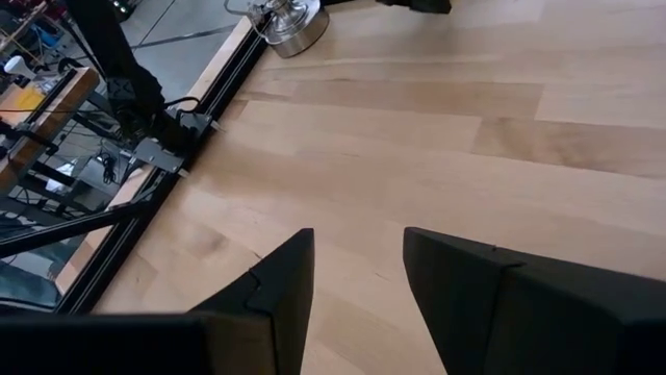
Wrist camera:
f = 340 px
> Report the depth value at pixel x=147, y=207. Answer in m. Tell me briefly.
Roughly 0.583 m from the viewpoint.
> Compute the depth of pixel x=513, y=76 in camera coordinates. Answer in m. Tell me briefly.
About 0.364 m from the camera.
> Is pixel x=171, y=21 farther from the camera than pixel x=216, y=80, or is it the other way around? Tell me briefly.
Pixel x=171, y=21, I'd say.
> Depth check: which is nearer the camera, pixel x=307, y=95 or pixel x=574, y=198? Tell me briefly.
Pixel x=574, y=198 is nearer.
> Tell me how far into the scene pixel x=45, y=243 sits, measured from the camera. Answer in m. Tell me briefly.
It's about 0.478 m away.
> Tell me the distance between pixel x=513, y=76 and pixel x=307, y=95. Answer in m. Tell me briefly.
I'd say 0.294 m.
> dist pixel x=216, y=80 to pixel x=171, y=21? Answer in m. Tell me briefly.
4.251 m
